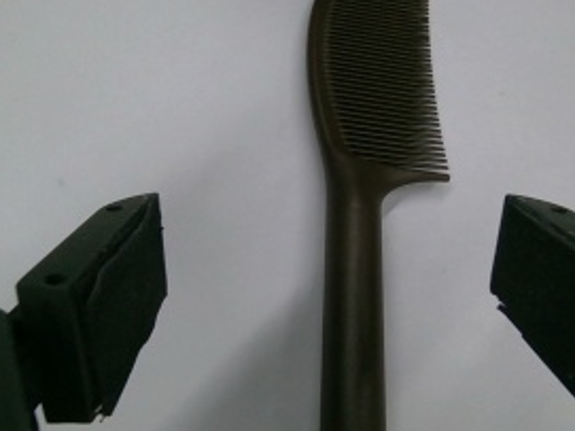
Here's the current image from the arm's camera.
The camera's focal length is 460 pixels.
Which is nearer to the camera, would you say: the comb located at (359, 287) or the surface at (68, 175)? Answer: The comb located at (359, 287), I think.
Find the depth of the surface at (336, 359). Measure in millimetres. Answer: Around 133 mm.
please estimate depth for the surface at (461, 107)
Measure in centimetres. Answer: 18.5 cm from the camera.
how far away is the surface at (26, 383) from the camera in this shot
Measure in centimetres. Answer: Approximately 6.4 cm.
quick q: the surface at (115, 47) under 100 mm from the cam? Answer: Nope
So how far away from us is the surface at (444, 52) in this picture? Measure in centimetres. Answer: Estimated at 19.4 cm.
